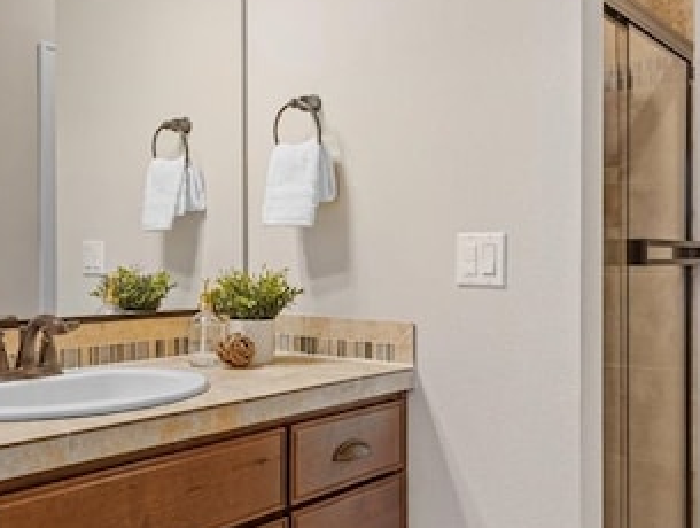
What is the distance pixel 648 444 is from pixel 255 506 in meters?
1.44

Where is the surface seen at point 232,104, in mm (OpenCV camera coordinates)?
(-312, -430, 2153)

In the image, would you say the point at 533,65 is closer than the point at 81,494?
No

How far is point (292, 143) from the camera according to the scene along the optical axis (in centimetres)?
205

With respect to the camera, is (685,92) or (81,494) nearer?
(81,494)

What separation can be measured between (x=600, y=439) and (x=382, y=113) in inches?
34.8

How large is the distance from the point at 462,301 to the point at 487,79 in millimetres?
487

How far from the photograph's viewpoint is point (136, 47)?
2027 millimetres

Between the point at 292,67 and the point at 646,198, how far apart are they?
110 cm

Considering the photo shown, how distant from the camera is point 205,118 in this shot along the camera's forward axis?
2.11 metres

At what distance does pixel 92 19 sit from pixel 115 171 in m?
0.36

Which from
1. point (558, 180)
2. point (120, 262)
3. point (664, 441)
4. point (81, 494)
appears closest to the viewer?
point (81, 494)

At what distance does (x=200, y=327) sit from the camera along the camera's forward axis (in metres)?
2.00

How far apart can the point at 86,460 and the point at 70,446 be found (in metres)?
0.04

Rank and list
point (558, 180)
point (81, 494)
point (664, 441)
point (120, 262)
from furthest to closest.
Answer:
point (664, 441), point (120, 262), point (558, 180), point (81, 494)

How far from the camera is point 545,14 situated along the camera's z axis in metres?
1.63

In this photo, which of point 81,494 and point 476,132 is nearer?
point 81,494

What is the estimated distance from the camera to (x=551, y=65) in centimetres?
162

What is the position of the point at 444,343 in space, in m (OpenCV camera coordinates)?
(0.21, 0.18, 1.78)

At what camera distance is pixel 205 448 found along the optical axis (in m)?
1.35

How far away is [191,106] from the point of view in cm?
209

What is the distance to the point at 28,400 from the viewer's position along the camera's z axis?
5.12ft

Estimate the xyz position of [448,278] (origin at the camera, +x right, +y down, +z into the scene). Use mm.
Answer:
(222, 33, 1774)
